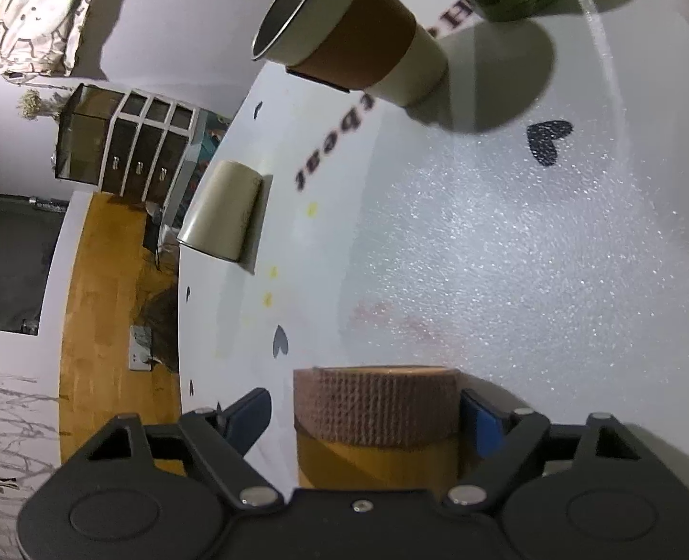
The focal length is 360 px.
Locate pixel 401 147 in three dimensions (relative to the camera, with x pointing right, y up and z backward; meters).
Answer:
(0.035, 0.085, -0.213)

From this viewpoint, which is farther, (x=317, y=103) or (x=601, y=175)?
(x=317, y=103)

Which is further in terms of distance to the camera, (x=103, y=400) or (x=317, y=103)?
(x=103, y=400)

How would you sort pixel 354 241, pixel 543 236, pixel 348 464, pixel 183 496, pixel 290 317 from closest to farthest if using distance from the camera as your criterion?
pixel 183 496
pixel 348 464
pixel 543 236
pixel 354 241
pixel 290 317

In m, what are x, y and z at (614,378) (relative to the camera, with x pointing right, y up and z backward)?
(0.098, -0.034, -0.098)

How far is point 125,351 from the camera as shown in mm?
1073

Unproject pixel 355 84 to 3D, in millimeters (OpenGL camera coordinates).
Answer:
(5, 116, -189)

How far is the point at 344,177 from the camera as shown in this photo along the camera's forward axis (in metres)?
0.259

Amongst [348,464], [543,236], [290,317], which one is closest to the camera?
[348,464]

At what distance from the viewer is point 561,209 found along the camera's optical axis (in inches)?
4.98

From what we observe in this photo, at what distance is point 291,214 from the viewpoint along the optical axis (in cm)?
32.0

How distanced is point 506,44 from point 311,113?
0.703 feet

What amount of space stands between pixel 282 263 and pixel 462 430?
0.757 ft

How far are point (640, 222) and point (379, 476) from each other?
0.133 m

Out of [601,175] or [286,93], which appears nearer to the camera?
[601,175]

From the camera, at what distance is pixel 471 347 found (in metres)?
0.154

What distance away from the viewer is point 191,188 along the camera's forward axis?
42.30 inches

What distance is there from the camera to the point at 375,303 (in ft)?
0.694

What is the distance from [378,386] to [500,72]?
0.565ft

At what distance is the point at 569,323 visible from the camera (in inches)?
4.64

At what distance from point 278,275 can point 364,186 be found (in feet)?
0.416

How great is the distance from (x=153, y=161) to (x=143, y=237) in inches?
16.96

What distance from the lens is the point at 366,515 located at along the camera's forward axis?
5.0 cm
